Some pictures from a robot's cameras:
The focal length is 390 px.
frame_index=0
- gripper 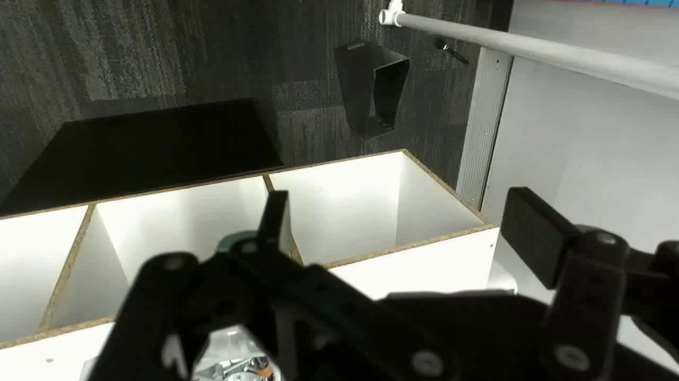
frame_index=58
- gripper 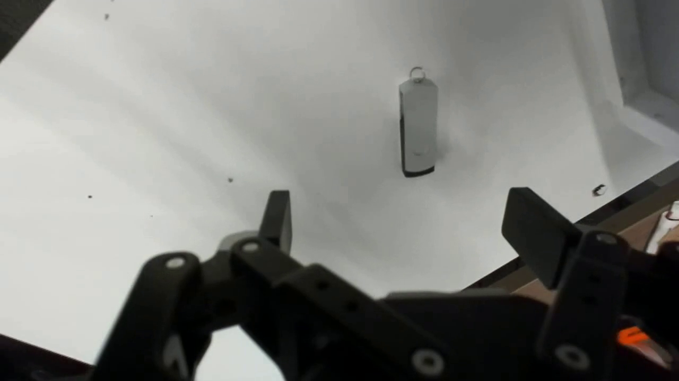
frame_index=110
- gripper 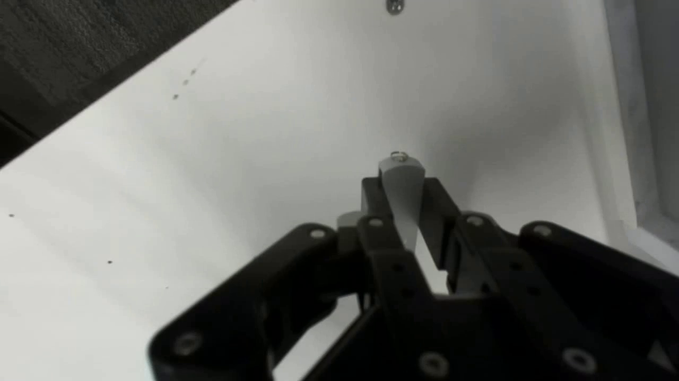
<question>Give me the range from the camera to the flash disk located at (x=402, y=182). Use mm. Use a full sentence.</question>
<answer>From the lens, the flash disk located at (x=402, y=182) is about 156 millimeters away.</answer>
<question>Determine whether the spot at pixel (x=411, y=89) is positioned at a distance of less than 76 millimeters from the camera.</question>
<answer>No</answer>
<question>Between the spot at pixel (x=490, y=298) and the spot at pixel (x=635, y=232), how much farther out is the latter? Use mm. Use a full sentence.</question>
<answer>Seen from the camera, the spot at pixel (x=635, y=232) lies further off than the spot at pixel (x=490, y=298) by about 127 millimeters.</answer>
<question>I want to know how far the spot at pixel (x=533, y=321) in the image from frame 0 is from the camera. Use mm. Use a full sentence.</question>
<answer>The estimated depth of the spot at pixel (x=533, y=321) in the image from frame 0 from the camera is 87 millimeters.</answer>
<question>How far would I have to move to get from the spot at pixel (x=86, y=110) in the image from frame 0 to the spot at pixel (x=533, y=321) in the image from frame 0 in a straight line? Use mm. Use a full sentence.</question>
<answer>The estimated distance from the spot at pixel (x=533, y=321) in the image from frame 0 to the spot at pixel (x=86, y=110) in the image from frame 0 is 1159 millimeters.</answer>
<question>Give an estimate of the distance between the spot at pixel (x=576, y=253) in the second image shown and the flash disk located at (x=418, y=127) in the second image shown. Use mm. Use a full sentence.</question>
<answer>Taking depth into account, the spot at pixel (x=576, y=253) in the second image shown and the flash disk located at (x=418, y=127) in the second image shown are 120 millimeters apart.</answer>
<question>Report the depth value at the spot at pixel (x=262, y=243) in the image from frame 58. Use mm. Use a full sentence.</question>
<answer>From the lens, the spot at pixel (x=262, y=243) in the image from frame 58 is about 114 millimeters away.</answer>
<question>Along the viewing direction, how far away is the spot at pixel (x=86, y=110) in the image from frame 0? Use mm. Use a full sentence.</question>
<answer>The camera depth at the spot at pixel (x=86, y=110) in the image from frame 0 is 989 millimeters.</answer>
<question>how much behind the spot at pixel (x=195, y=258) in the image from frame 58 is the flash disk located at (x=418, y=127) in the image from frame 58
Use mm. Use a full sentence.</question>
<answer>How much farther the flash disk located at (x=418, y=127) in the image from frame 58 is than the spot at pixel (x=195, y=258) in the image from frame 58 from the camera: 110 millimeters.</answer>
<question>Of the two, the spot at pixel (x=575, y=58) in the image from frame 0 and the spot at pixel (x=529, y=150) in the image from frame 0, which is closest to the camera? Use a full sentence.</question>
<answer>In the depth comparison of the spot at pixel (x=575, y=58) in the image from frame 0 and the spot at pixel (x=529, y=150) in the image from frame 0, the closer one is the spot at pixel (x=575, y=58) in the image from frame 0.</answer>
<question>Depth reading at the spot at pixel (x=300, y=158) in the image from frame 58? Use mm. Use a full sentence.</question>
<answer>The z-distance from the camera to the spot at pixel (x=300, y=158) in the image from frame 58 is 218 millimeters.</answer>
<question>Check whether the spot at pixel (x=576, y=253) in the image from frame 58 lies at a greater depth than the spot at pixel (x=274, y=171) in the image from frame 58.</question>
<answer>No</answer>
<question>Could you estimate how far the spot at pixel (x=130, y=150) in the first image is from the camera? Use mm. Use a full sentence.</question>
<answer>Looking through the camera, the spot at pixel (x=130, y=150) in the first image is about 884 millimeters away.</answer>
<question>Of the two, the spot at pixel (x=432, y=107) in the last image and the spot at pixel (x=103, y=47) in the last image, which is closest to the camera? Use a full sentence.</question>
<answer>Depth-wise, of the spot at pixel (x=432, y=107) in the last image and the spot at pixel (x=103, y=47) in the last image, the nearer is the spot at pixel (x=432, y=107) in the last image.</answer>
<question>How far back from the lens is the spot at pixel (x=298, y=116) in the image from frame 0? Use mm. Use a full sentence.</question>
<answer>The camera is separated from the spot at pixel (x=298, y=116) in the image from frame 0 by 1174 millimeters.</answer>
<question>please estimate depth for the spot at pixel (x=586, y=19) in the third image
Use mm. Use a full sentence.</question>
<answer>The depth of the spot at pixel (x=586, y=19) in the third image is 180 millimeters.</answer>
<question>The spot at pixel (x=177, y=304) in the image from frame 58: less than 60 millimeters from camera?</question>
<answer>No</answer>
